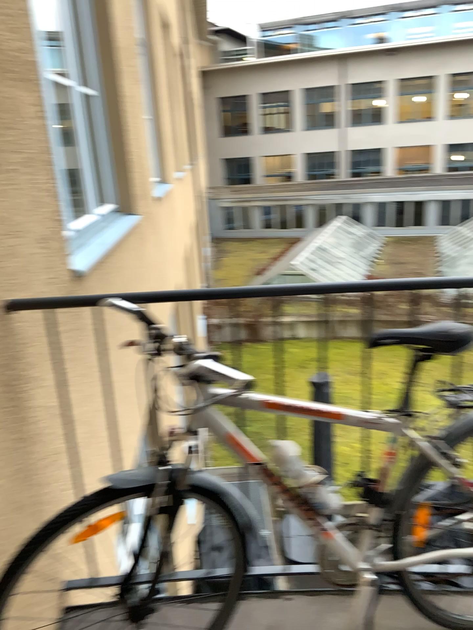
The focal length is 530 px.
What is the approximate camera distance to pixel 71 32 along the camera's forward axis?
3529mm

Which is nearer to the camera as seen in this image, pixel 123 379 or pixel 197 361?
pixel 197 361

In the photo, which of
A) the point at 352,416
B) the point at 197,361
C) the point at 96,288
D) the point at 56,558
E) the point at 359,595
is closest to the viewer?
the point at 197,361

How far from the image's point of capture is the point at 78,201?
383cm

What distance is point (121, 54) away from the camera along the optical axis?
356 cm

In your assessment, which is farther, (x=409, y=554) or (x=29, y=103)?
(x=29, y=103)

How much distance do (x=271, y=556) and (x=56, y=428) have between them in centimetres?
84

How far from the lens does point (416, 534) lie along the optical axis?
4.99ft

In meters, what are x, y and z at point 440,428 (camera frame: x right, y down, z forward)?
(0.55, 0.32, 1.40)

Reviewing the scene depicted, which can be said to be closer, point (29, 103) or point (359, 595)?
point (359, 595)

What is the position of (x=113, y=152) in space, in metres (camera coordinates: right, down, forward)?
(-0.87, -1.10, 3.72)

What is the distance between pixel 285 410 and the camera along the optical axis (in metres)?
1.28

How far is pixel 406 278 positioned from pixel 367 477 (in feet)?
1.85

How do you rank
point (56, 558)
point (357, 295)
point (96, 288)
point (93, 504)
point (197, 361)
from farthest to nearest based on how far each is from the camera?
point (96, 288) → point (56, 558) → point (357, 295) → point (93, 504) → point (197, 361)

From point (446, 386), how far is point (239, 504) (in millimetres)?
635

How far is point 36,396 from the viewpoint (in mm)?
1676

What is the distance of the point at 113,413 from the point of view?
279cm

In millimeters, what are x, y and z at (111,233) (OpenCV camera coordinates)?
(-724, -432, 3053)

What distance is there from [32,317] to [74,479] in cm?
60

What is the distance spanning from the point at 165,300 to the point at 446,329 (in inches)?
28.8

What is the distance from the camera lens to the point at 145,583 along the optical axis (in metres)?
1.46

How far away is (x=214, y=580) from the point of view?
1.66 m

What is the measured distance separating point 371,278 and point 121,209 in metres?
2.37
